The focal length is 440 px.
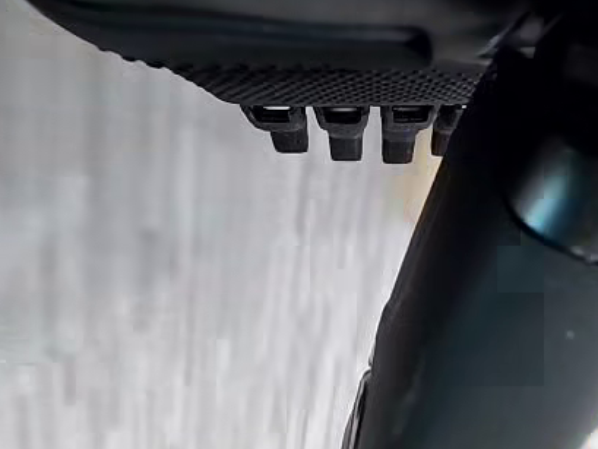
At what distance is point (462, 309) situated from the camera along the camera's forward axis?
68mm

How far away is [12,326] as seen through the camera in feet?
2.35

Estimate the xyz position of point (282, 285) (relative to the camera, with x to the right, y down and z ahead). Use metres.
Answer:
(-0.032, 0.146, 1.095)

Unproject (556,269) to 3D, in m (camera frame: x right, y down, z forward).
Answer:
(0.036, 0.007, 0.057)

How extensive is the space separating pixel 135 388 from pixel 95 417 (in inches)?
2.78

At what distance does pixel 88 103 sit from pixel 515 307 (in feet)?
2.33

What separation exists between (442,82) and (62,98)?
0.67m

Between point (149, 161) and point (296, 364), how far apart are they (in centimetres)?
71.3

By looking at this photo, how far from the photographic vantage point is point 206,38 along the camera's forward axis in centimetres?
6.5

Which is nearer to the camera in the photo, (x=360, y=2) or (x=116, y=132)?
(x=360, y=2)

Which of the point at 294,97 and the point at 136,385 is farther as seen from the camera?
the point at 136,385

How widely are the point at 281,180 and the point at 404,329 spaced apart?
0.90m

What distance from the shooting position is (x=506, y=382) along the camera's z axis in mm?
70

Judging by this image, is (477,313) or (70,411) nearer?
(477,313)

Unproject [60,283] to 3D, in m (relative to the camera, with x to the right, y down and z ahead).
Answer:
(-0.344, 0.084, 0.743)

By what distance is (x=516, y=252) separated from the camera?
0.06m

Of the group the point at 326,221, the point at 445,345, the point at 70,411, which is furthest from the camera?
the point at 326,221

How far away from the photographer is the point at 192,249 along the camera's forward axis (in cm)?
88.3

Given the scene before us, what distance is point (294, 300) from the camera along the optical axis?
3.745 ft

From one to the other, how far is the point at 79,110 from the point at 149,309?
36.8cm

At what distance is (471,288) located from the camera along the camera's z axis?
0.07 metres

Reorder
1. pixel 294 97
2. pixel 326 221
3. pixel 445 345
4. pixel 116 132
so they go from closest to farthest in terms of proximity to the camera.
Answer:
1. pixel 445 345
2. pixel 294 97
3. pixel 116 132
4. pixel 326 221

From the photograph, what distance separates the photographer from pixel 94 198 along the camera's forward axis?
0.73 m
